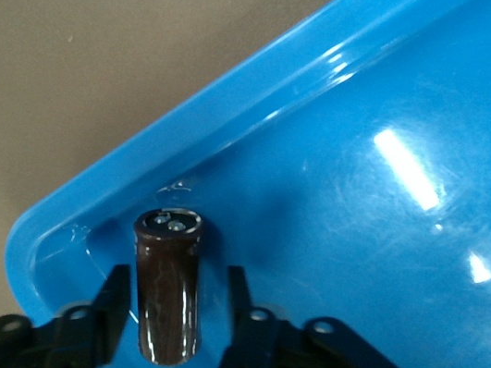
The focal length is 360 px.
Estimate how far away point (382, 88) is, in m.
0.13
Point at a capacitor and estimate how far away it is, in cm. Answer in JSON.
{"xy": [167, 283], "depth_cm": 14.1}
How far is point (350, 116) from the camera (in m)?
0.14
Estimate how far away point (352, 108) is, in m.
0.14
